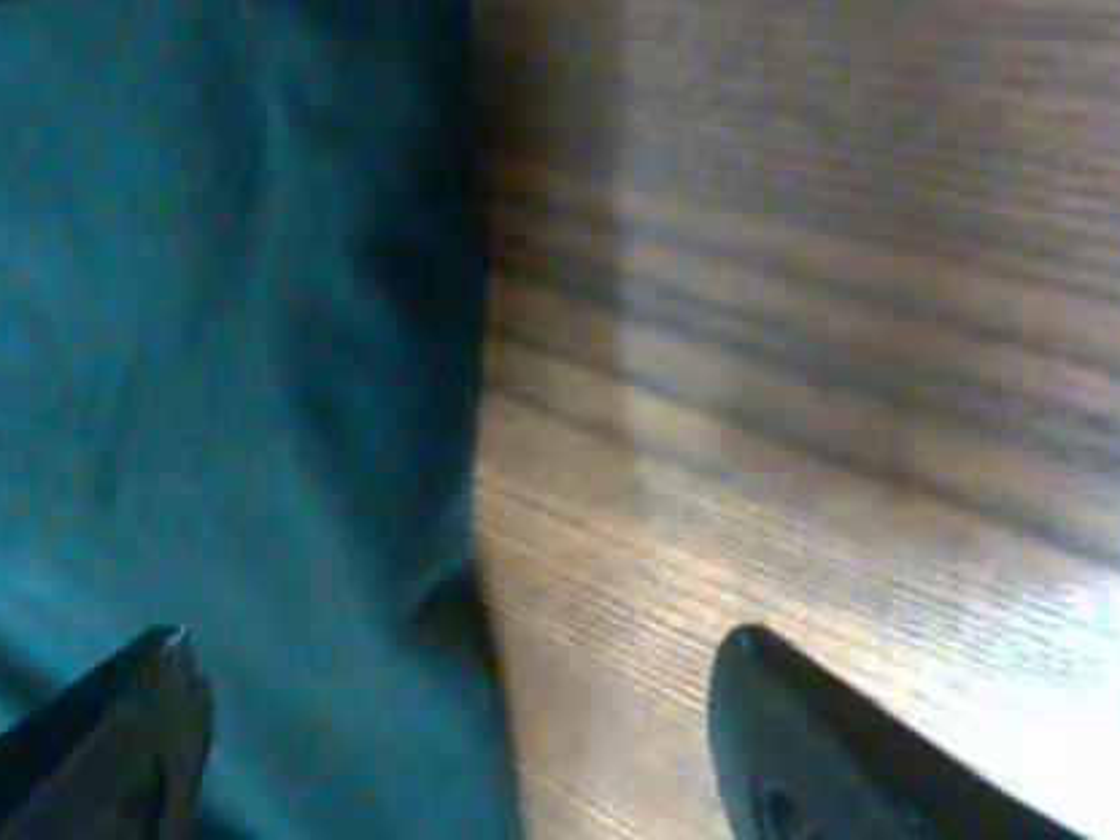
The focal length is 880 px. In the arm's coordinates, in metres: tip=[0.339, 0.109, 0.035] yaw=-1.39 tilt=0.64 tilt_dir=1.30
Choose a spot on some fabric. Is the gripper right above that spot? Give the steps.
Fabric: pixel (103, 317)
Spot straight below the gripper: (623, 540)
Gap right in the picture ≈ -0.106 m
Gap up in the picture ≈ 0.027 m
Picture right, in the arm's axes = (cos(yaw), sin(yaw)) = (cos(-1.39), sin(-1.39)) = (0.180, -0.984)
Picture up, in the arm's axes = (-sin(yaw), cos(yaw)) = (0.984, 0.180)
Move = gap right × picture right + gap up × picture up = -0.106 × (0.180, -0.984) + 0.027 × (0.984, 0.180) = (0.007, 0.109) m
New position = tip + move = (0.339, 0.109) + (0.007, 0.109) = (0.346, 0.218) m
Length of the move = √(0.007² + 0.109²) = 0.109 m
Lined up (within 0.02 m)? 0.109 ≥ 0.02, so no
